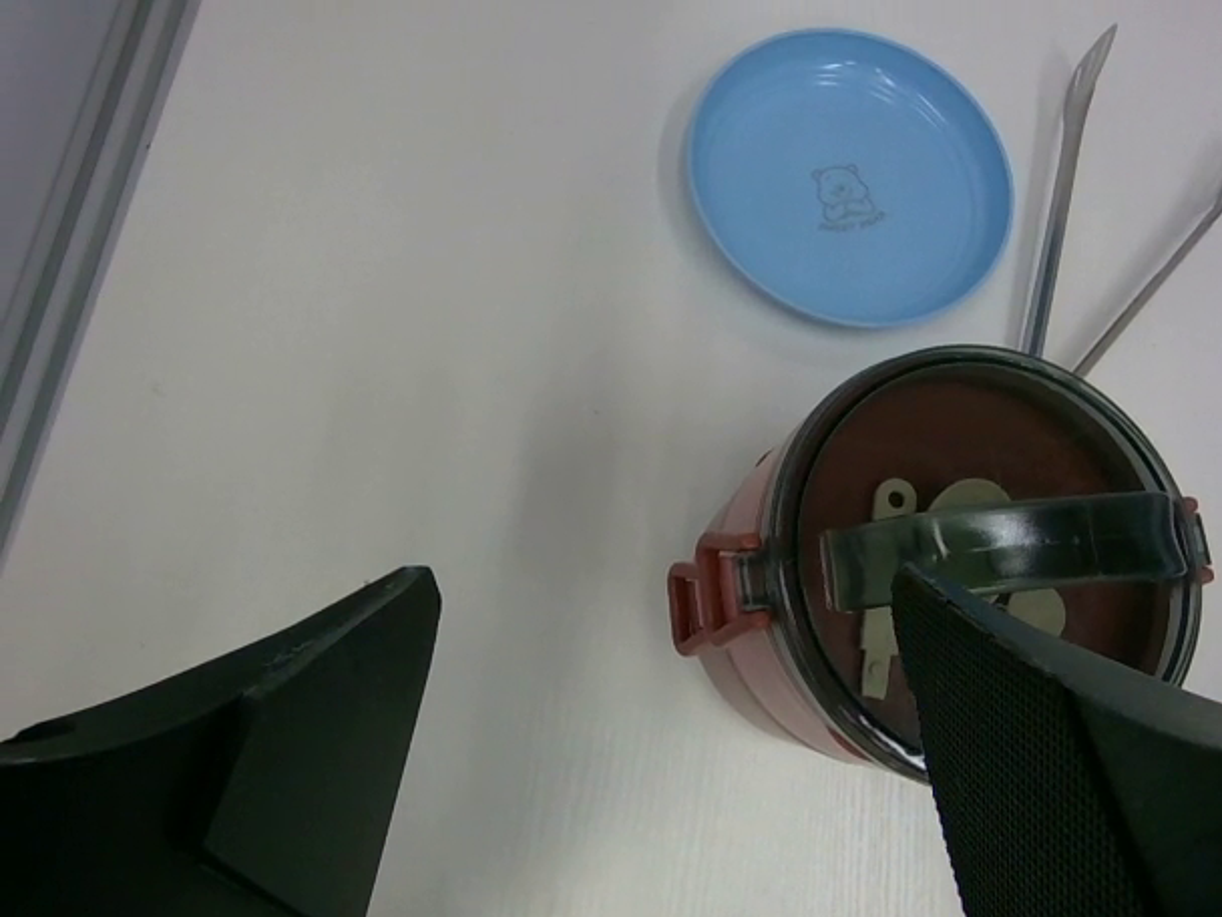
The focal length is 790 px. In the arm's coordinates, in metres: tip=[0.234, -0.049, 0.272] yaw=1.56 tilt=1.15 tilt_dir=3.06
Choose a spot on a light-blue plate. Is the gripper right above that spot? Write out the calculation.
Light-blue plate: at (851, 181)
Spot straight below the gripper: (589, 660)
Gap right in the picture ≈ 0.153 m
Gap up in the picture ≈ 0.286 m
Picture right, in the arm's axes = (cos(yaw), sin(yaw)) = (cos(1.56), sin(1.56)) = (0.011, 1.000)
Picture up, in the arm's axes = (-sin(yaw), cos(yaw)) = (-1.000, 0.011)
Move = gap right × picture right + gap up × picture up = 0.153 × (0.011, 1.000) + 0.286 × (-1.000, 0.011) = (-0.284, 0.156) m
New position = tip + move = (0.234, -0.049) + (-0.284, 0.156) = (-0.050, 0.107) m
Length of the move = √((-0.284)² + 0.156²) = 0.324 m
Lined up (within 0.02 m)? 0.324 ≥ 0.02, so no
